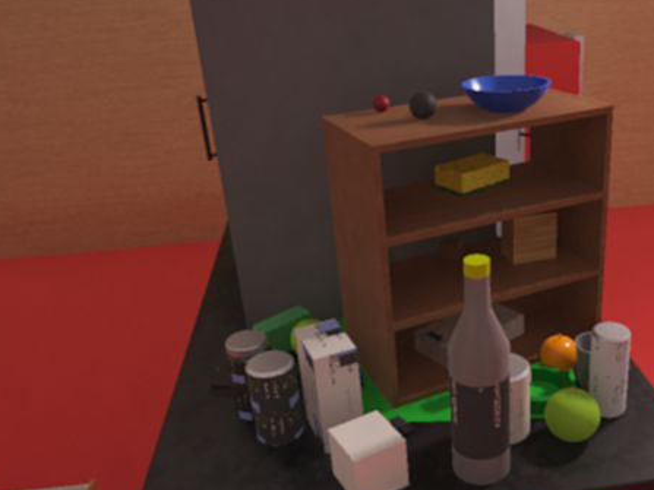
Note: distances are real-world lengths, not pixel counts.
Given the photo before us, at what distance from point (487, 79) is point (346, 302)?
425 millimetres

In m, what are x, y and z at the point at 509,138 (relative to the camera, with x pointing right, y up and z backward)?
(0.398, 0.234, -1.531)

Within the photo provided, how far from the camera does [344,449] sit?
0.887m

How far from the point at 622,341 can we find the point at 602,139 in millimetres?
311

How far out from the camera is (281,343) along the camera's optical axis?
1253mm

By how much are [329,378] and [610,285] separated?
2107 millimetres

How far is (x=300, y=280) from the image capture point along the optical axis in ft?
4.333

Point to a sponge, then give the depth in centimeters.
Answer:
(471, 174), 109.5 centimeters

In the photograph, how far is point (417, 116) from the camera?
101.8cm

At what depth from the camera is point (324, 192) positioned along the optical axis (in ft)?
4.124

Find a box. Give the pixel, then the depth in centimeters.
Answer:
(369, 458), 87.2 centimeters

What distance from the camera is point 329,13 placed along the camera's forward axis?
114.6cm

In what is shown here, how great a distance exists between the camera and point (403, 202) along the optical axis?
3.620 ft

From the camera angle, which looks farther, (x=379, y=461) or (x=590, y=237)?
(x=590, y=237)

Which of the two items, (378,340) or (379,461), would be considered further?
(378,340)

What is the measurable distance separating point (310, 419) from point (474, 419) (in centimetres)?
28.1

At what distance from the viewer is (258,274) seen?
131.6 centimetres

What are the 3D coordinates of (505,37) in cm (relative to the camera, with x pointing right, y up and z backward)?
(36.3, 42.4, -143.5)

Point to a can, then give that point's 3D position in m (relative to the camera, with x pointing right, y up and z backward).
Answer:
(609, 367), at (0.390, -0.170, -0.946)
